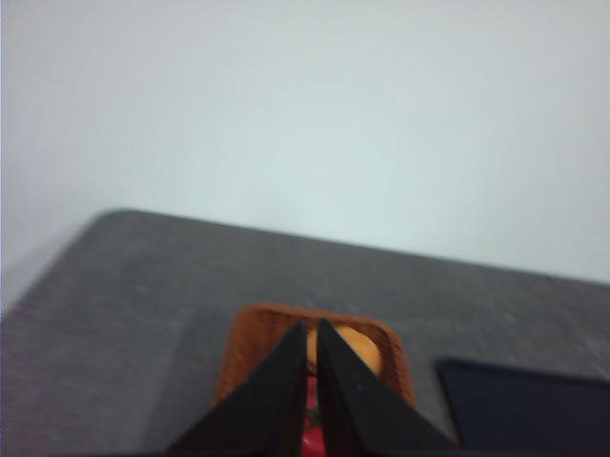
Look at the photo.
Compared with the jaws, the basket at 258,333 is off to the left.
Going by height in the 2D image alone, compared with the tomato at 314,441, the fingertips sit higher.
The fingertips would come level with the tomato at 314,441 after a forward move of 17.5 cm.
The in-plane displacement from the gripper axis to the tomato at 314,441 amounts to 0.1 cm right and 22.4 cm down.
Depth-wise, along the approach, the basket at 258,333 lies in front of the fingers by 33.3 cm.
